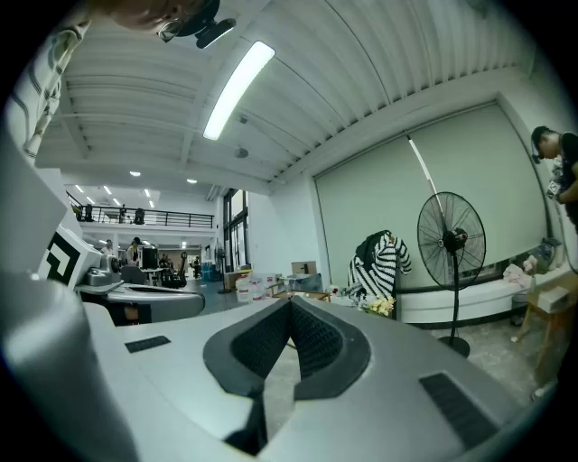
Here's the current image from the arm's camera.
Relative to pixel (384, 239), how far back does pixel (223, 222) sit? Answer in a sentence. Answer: Pixel (223, 222) is 510cm farther back.
